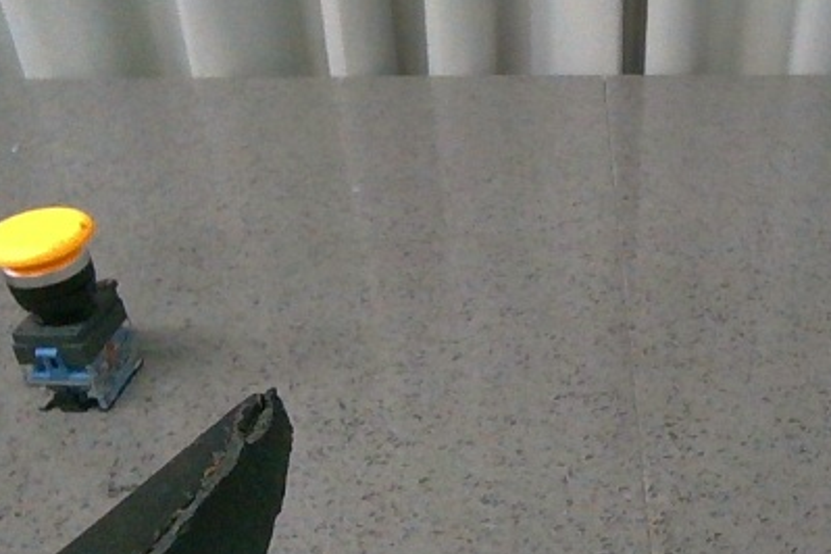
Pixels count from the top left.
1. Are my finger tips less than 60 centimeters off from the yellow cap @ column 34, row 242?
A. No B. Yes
B
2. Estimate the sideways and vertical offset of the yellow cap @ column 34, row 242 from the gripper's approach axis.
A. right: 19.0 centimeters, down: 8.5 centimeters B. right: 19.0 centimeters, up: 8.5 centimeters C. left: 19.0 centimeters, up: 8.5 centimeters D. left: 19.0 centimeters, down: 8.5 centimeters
D
